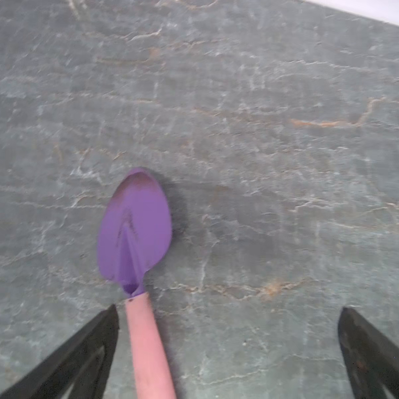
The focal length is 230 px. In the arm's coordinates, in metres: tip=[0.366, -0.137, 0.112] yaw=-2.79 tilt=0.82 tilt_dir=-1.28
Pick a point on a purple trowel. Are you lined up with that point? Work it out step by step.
Purple trowel: at (135, 227)
Going straight down, the gripper lands at: (212, 303)
Offset right in the picture ≈ -0.064 m
Offset up in the picture ≈ 0.054 m
Picture right, in the arm's axes = (cos(yaw), sin(yaw)) = (cos(-2.79), sin(-2.79)) = (-0.939, -0.344)
Picture up, in the arm's axes = (-sin(yaw), cos(yaw)) = (0.344, -0.939)
Move = offset right · picture right + offset up · picture up = -0.064 · (-0.939, -0.344) + 0.054 · (0.344, -0.939) = (0.079, -0.029) m
Target = tip + move = (0.366, -0.137) + (0.079, -0.029) = (0.445, -0.166) m
Distance to move = √(0.079² + (-0.029)²) = 0.084 m
Lined up (within 0.02 m)? 0.084 ≥ 0.02, so no
